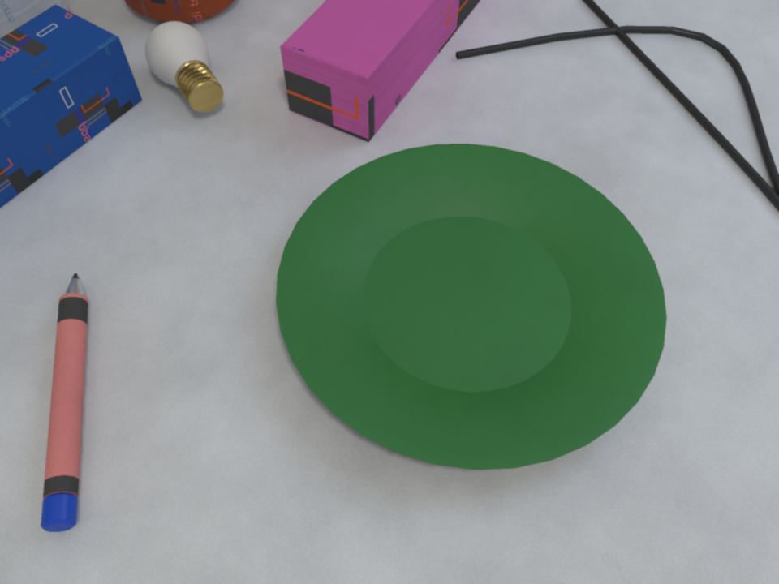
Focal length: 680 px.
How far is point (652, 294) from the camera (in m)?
0.250
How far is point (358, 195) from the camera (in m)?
0.277
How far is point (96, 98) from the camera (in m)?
0.301
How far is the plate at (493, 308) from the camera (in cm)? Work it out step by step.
Actual size: about 14.1 cm
Edges: (277, 282), (664, 330)
Size in the image = sqrt((664 - 277)^2 + (330 - 282)^2) = 390 px
Distance = focal length * actual size / size in the image = 680 * 14.1 / 390 = 24.6 cm
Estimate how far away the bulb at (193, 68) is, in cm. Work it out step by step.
Actual size: about 4.5 cm
Edges: (152, 31), (223, 95)
Size in the image = sqrt((223 - 152)^2 + (95 - 31)^2) = 96 px
Distance = focal length * actual size / size in the image = 680 * 4.5 / 96 = 31.9 cm
